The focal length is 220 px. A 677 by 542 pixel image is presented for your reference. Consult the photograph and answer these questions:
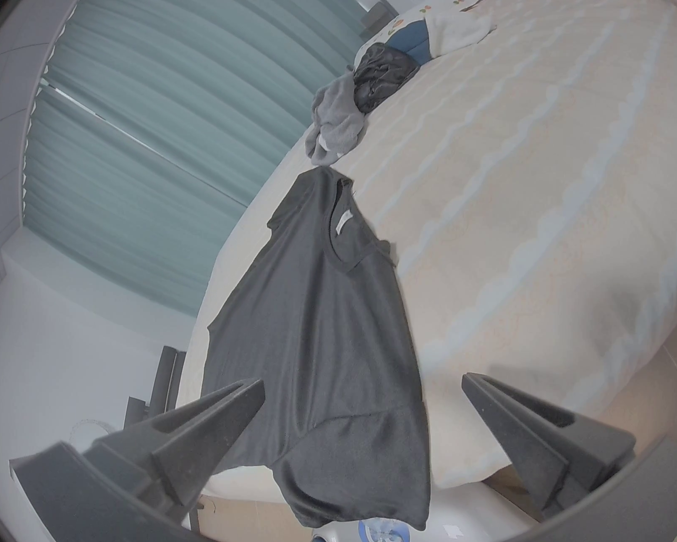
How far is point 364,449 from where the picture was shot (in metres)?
0.124

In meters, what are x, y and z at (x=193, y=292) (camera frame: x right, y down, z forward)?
(-1.623, 0.237, 2.193)

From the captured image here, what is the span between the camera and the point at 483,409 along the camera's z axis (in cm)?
6.6

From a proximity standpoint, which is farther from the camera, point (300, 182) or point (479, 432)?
point (300, 182)

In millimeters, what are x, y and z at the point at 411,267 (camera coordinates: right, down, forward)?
(60, -3, 171)

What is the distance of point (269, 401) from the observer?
224 millimetres

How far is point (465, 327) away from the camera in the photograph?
0.117 m

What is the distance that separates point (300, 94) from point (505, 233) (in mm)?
1705

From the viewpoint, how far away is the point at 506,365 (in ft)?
0.296

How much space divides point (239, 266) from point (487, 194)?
2.420 feet

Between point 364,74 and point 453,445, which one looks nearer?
point 453,445

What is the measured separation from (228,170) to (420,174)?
174.2 cm

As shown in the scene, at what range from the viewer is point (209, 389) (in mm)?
442

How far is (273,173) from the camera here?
123.9 centimetres

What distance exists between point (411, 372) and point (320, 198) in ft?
1.000

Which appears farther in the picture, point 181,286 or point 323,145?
point 181,286

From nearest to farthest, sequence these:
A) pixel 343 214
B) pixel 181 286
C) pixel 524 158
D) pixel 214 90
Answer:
pixel 524 158 < pixel 343 214 < pixel 214 90 < pixel 181 286

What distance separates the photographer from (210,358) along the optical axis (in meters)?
0.517

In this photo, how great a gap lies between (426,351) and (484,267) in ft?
0.221

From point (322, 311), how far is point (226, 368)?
1.033 feet

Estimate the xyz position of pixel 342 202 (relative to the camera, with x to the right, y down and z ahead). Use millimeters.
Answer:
(5, -100, 310)

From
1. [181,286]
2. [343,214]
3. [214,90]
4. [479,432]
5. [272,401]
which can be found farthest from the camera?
[181,286]

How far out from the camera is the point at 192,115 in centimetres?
119.6
